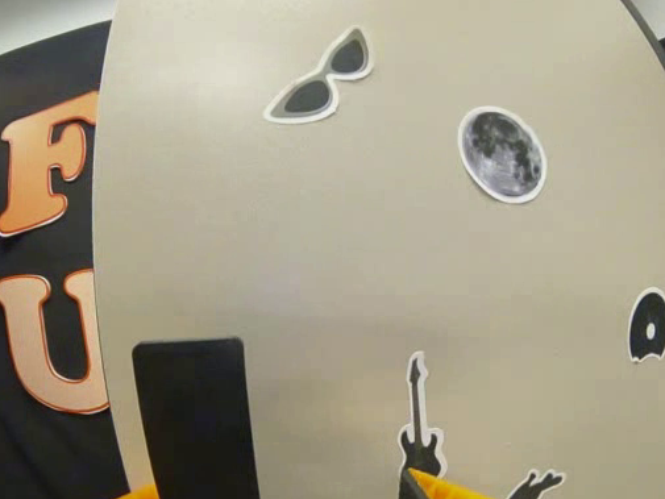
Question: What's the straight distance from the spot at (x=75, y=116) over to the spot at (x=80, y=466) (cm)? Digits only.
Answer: 72.8

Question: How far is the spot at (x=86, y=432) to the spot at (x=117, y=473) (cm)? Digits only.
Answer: 9.5

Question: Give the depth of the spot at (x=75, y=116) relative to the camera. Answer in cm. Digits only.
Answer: 67.2

